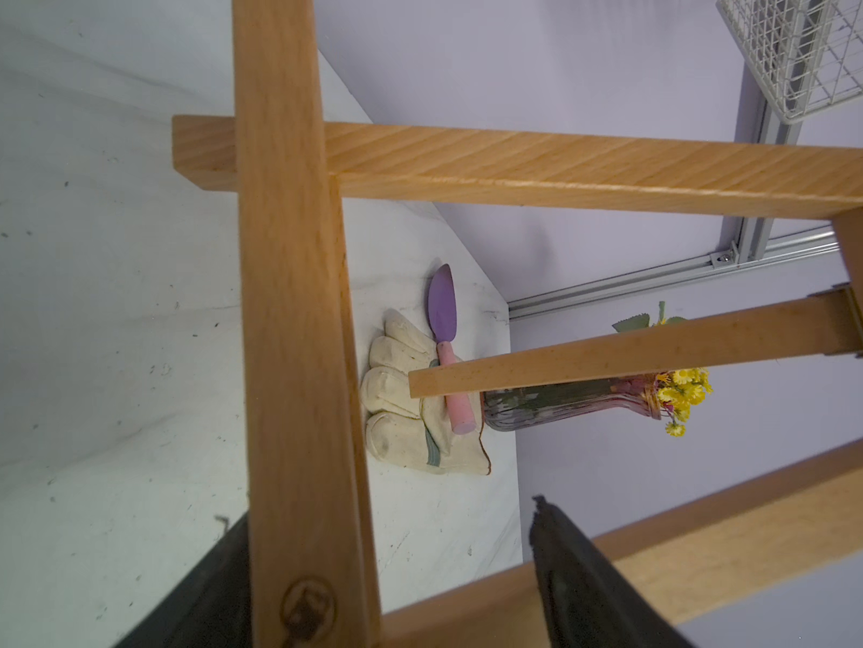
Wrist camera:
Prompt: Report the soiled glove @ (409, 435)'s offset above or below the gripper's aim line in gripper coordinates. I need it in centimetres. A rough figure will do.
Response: down by 16 centimetres

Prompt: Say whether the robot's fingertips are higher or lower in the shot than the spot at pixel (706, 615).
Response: higher

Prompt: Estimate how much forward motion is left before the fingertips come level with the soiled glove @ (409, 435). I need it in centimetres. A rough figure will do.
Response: 20 centimetres

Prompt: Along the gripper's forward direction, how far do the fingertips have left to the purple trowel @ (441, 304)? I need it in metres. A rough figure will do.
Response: 0.37 metres

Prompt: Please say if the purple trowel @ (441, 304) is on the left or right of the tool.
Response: right

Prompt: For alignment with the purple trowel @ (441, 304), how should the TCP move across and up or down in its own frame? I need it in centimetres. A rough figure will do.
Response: right by 4 centimetres; down by 11 centimetres

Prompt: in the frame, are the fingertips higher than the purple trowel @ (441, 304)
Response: no

